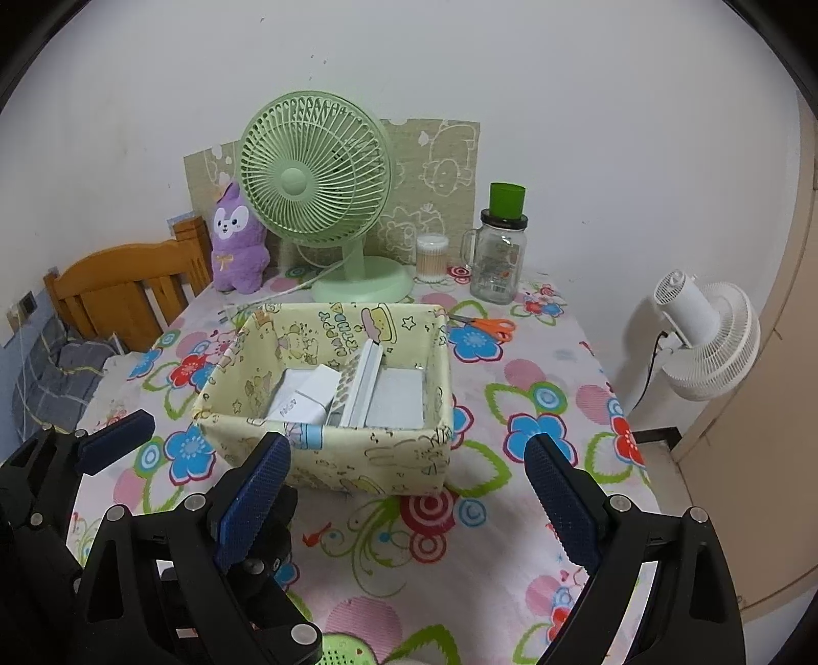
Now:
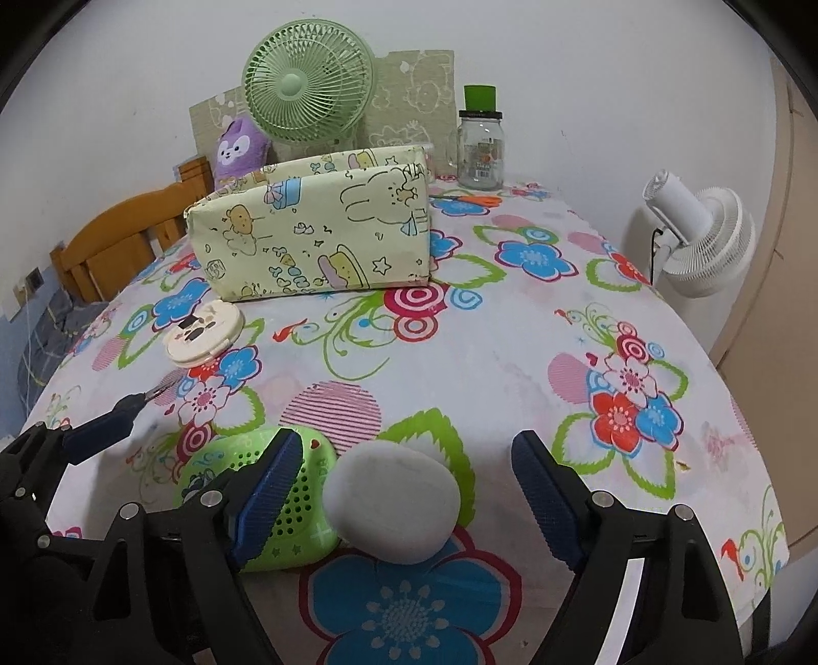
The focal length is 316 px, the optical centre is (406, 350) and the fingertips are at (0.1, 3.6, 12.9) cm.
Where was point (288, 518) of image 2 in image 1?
out of view
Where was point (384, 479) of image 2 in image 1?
out of view
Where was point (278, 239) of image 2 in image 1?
[300, 463]
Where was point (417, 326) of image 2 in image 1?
[429, 546]
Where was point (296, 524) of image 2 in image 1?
out of view
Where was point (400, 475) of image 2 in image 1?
out of view
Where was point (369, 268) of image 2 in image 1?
[388, 488]
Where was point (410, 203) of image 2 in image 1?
[434, 459]
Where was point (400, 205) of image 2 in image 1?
[423, 460]
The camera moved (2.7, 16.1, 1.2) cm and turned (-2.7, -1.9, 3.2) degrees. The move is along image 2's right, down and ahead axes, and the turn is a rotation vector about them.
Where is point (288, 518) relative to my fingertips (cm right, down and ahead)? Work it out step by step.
In image 1: out of view, so can't triangulate
Depth ≈ 11.3 cm
Right of the camera ≈ -5.0 cm
Down from the camera ≈ 7.1 cm
From the fingertips = (right, down, depth) − fingertips = (-5.0, 7.1, 11.3) − (0.1, 3.6, 12.9) = (-5.1, 3.5, -1.6) cm
Between the fingers? no
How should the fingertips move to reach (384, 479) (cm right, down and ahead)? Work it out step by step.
In image 1: out of view, so can't triangulate
Depth ≈ 11.1 cm
Right of the camera ≈ -0.8 cm
Down from the camera ≈ 4.8 cm
From the fingertips = (right, down, depth) − fingertips = (-0.8, 4.8, 11.1) − (0.1, 3.6, 12.9) = (-0.9, 1.2, -1.8) cm
Between the fingers? yes
